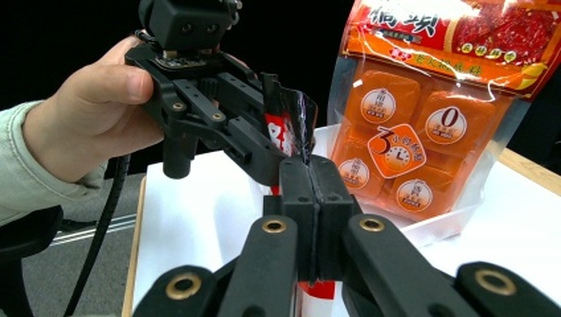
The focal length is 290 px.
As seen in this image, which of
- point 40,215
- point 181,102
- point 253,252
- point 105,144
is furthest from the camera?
point 40,215

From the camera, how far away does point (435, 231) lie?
0.940 ft

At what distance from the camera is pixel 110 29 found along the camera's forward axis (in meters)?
0.776

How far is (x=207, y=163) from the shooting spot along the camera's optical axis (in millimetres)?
453

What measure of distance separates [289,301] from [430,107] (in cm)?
28.6

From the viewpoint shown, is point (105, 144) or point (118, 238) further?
point (118, 238)

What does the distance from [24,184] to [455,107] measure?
15.43 inches

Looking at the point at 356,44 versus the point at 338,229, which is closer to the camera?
the point at 338,229

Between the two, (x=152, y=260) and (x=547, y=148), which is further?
(x=547, y=148)

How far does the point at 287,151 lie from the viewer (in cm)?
15.4

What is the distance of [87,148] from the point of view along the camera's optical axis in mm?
233

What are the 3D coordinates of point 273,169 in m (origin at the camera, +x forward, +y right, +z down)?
(0.153, -0.004, 0.006)

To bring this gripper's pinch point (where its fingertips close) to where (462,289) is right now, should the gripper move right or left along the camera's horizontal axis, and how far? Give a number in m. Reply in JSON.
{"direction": "right", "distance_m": 0.026}

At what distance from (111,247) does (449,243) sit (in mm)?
1276

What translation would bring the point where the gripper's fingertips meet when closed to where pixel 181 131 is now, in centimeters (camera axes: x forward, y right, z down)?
(5.3, -6.5, -2.2)

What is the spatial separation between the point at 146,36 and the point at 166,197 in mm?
244

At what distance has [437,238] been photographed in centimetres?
30.1

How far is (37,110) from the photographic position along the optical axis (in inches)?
8.79

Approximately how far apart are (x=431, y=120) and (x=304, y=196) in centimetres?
25.3

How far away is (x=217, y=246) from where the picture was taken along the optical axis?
0.320 meters

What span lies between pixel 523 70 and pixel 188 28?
0.923 feet

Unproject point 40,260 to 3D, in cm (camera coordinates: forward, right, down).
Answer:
(115.4, -96.9, 41.5)

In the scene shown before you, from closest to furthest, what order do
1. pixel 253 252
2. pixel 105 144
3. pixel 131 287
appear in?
pixel 253 252 → pixel 105 144 → pixel 131 287

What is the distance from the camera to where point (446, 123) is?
28.0 centimetres

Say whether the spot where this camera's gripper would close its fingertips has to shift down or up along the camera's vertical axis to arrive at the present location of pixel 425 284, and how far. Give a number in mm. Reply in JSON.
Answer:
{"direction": "down", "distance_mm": 16}

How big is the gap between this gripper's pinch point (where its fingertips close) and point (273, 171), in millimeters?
43

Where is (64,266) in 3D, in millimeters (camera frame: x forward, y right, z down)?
(1126, -852, 427)
